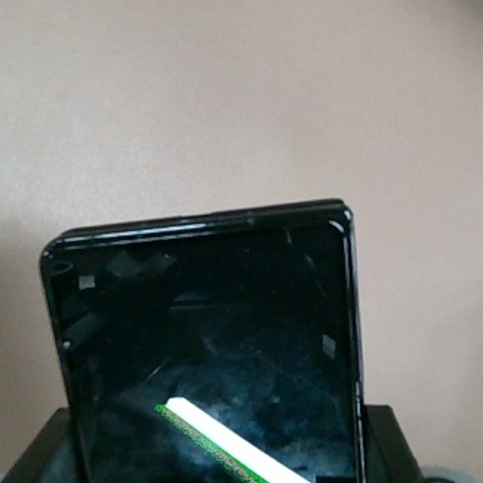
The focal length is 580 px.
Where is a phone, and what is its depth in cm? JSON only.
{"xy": [206, 329], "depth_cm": 13.3}
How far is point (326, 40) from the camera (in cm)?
35.1
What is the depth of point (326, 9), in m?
0.351
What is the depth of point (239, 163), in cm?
32.1
